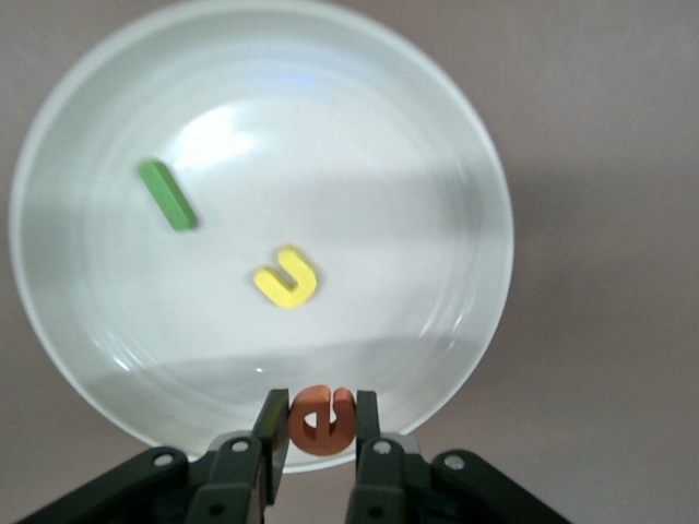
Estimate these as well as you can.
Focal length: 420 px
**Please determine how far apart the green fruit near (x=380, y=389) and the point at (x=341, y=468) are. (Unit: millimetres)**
Green fruit not visible

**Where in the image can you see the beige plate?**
(x=360, y=130)

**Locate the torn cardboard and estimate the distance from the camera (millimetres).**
Not in the image

